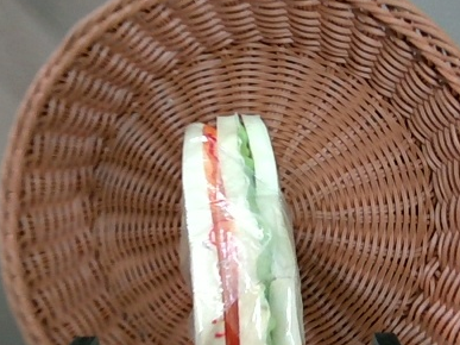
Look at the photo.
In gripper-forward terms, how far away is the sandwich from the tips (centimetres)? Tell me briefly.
4.6 cm from the fingertips.
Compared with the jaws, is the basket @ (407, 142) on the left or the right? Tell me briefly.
From what I can see, right.
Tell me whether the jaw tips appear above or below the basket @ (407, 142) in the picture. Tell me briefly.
In the picture, the jaw tips are below the basket @ (407, 142).
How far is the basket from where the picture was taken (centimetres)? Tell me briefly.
Estimated at 28.3 cm.
